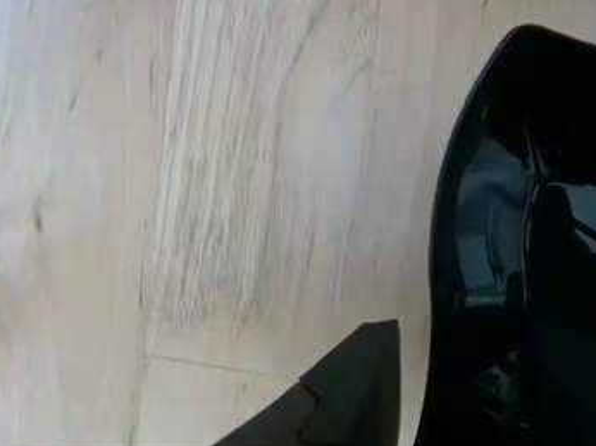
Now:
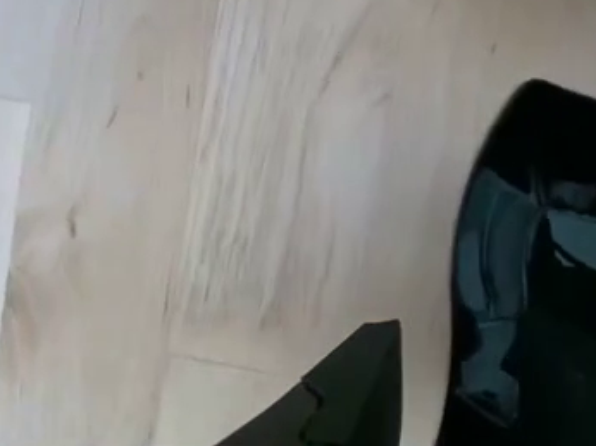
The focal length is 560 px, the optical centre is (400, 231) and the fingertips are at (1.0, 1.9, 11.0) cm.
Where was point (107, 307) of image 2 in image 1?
[79, 305]
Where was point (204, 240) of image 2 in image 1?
[176, 229]
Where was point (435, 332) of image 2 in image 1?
[421, 323]
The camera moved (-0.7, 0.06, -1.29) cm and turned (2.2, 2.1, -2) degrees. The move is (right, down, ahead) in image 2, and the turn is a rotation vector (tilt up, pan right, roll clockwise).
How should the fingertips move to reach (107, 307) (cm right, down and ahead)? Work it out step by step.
Match in image 1: (79, 305)
Lens distortion: small
Without the rotation = (79, 305) rotated by (-2.2, -2.1, 2) degrees = (46, 317)
Shift in x = 46 − 107 = -61 px
Pixels from centre = 46 − 400 = -354 px
Depth = (focal length × move right − pixels from centre × move ahead) / shift = (560 × (-0.7) − (-354) × (-1.29)) / (-61) = (-392 − 456.66) / (-61) = -848.66 / (-61) = 13.9 cm
Right of the camera = (x − centre x) × depth / focal length = (107 − 400) × 13.9 / 560 = -7.3 cm
Down from the camera = (y − centre y) × depth / focal length = (307 − 231) × 13.9 / 560 = 1.9 cm
From the fingertips = (right, down, depth) − fingertips = (-7.3, 1.9, 13.9) − (1.0, 1.9, 11.0) = (-8.3, 0.0, 2.9) cm
Between the fingers? no
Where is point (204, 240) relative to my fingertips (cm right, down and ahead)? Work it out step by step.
Match in image 1: (176, 229)
Lens distortion: small
Without the rotation = (176, 229) rotated by (-2.2, -2.1, 2) degrees = (152, 242)
Shift in x = 152 − 204 = -52 px
Pixels from centre = 152 − 400 = -248 px
Depth = (focal length × move right − pixels from centre × move ahead) / shift = (560 × (-0.7) − (-248) × (-1.29)) / (-52) = (-392 − 319.92) / (-52) = -711.92 / (-52) = 13.7 cm
Right of the camera = (x − centre x) × depth / focal length = (204 − 400) × 13.7 / 560 = -4.8 cm
Down from the camera = (y − centre y) × depth / focal length = (240 − 231) × 13.7 / 560 = 0.2 cm
From the fingertips = (right, down, depth) − fingertips = (-4.8, 0.2, 13.7) − (1.0, 1.9, 11.0) = (-5.8, -1.7, 2.7) cm
Between the fingers? no
